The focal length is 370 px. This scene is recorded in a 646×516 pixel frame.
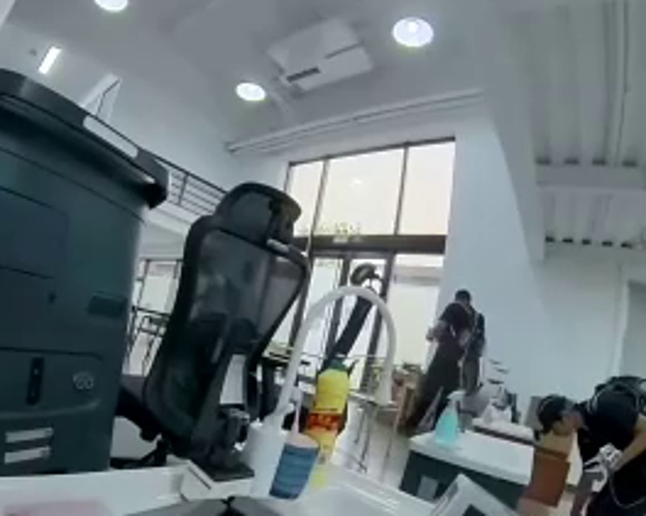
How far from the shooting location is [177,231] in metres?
5.929

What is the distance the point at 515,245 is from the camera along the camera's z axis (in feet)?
15.882

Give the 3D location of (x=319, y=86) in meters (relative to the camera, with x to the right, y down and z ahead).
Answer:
(0.018, -2.901, 6.229)

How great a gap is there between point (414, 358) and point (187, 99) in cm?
576.3

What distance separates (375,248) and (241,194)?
17.082ft

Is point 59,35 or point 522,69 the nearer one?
point 522,69

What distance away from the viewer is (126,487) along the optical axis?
12.81 inches

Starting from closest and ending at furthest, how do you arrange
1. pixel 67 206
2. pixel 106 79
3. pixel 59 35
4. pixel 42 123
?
pixel 42 123
pixel 67 206
pixel 59 35
pixel 106 79

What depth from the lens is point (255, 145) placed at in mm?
7146

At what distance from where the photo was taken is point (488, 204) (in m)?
5.158

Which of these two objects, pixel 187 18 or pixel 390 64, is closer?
pixel 187 18

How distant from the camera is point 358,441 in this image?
280.3cm

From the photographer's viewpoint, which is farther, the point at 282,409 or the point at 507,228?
the point at 507,228

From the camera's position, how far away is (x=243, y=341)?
1.090 m

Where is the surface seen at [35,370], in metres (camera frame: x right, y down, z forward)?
(-0.483, 0.179, 0.479)

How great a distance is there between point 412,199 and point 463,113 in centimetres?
153.7

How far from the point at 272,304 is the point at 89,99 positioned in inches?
245.52

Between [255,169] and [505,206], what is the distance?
4699mm

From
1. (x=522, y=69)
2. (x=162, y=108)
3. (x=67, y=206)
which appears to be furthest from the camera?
(x=162, y=108)

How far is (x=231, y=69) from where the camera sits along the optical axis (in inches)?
230.72

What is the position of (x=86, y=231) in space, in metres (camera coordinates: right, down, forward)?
(-0.425, -0.064, 0.590)

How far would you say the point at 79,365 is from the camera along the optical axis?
57.2 centimetres

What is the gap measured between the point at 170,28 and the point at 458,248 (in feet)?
17.120
